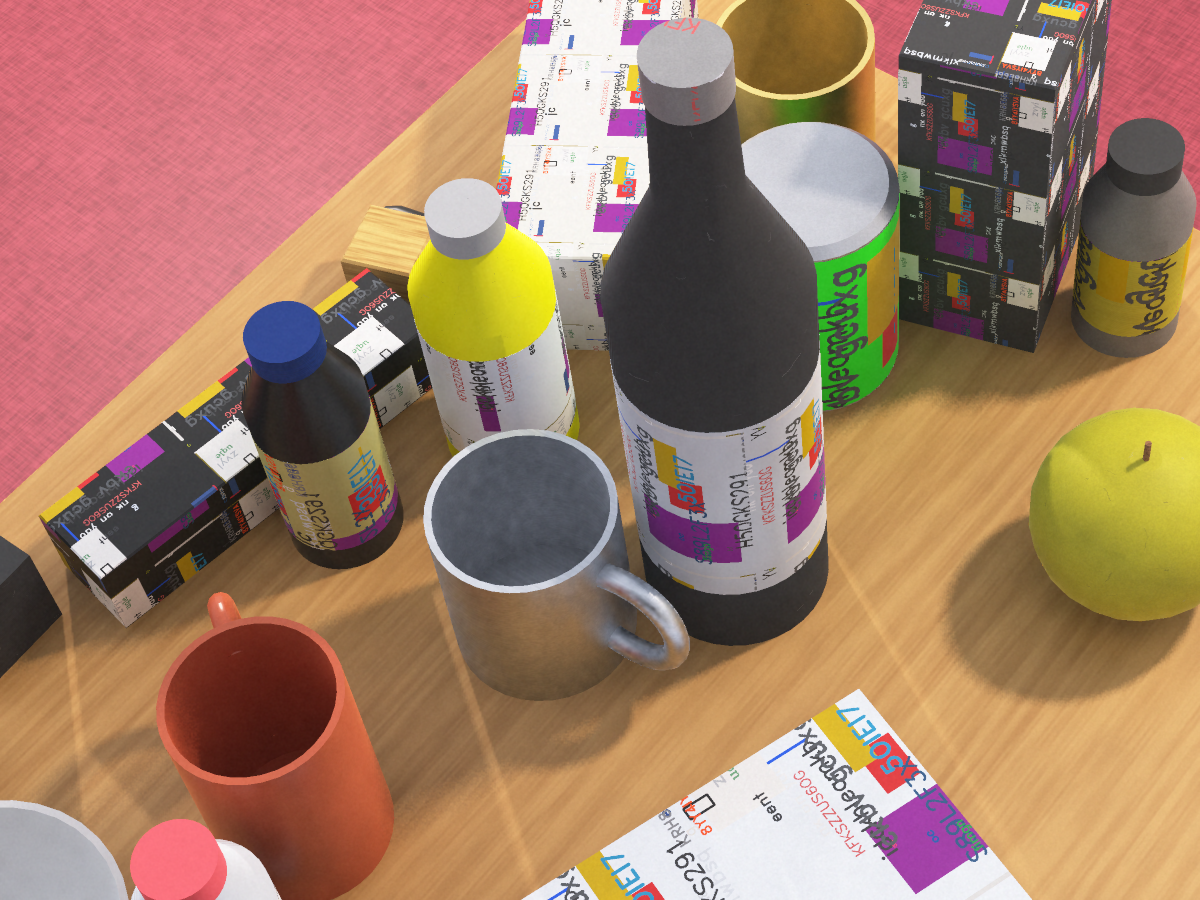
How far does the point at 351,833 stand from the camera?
0.885 metres

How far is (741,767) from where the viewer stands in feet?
2.961

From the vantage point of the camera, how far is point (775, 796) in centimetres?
89.4

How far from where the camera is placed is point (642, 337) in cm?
80.7

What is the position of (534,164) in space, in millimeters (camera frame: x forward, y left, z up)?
(1028, 28, 124)

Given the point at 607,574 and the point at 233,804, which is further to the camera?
the point at 607,574

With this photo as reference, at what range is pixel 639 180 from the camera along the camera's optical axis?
101.7cm

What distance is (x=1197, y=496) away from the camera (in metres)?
0.890

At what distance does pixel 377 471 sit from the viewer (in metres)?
0.963

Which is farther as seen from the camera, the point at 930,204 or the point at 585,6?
the point at 585,6

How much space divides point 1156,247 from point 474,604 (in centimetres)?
31.3

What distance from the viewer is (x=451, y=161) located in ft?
3.682

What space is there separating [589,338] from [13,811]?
31.9cm

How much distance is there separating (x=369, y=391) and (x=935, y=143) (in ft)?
0.860

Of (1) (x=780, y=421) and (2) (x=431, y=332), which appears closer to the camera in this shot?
(1) (x=780, y=421)

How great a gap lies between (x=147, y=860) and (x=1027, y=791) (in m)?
0.336

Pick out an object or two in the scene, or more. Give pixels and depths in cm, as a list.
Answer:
- box [995,159]: 93.3 cm

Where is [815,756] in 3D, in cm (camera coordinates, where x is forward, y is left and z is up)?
(90.2, -8.2, -11.7)
